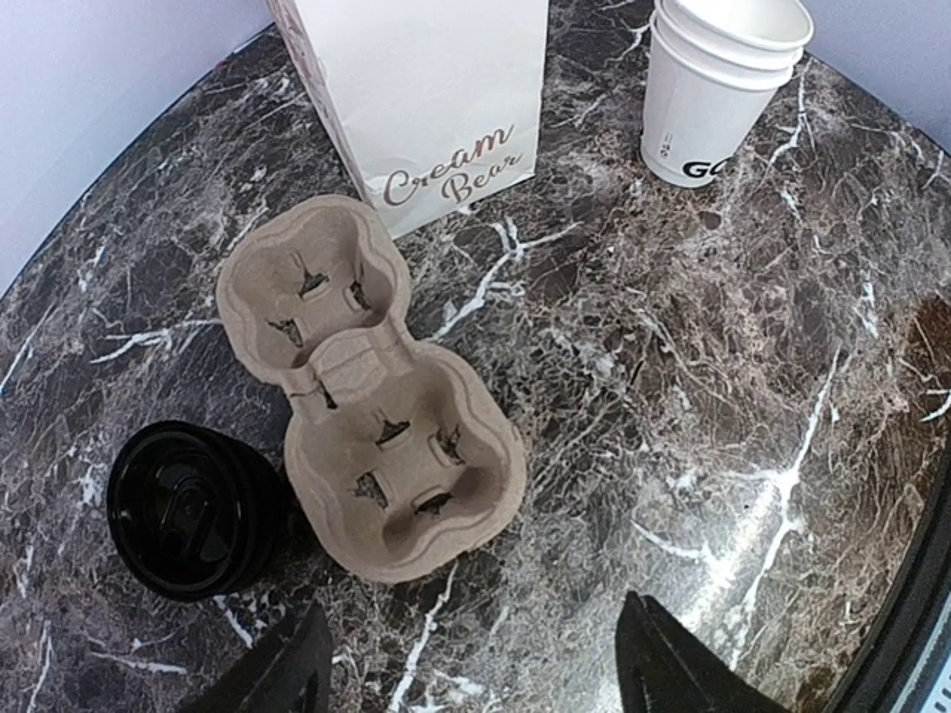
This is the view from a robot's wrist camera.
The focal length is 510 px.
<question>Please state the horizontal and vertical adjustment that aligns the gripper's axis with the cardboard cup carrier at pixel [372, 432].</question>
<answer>left 5.3 centimetres, down 6.0 centimetres</answer>
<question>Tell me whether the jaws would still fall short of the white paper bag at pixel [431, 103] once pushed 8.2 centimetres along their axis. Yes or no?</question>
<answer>yes</answer>
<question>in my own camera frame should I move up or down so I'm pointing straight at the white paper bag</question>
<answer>up</answer>
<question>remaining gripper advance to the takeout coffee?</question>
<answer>11.4 centimetres</answer>
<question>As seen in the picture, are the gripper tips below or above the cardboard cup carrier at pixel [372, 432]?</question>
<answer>below</answer>
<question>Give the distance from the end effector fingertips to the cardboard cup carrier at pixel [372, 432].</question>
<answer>18.7 centimetres</answer>
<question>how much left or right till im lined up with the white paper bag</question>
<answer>left 1.9 centimetres</answer>
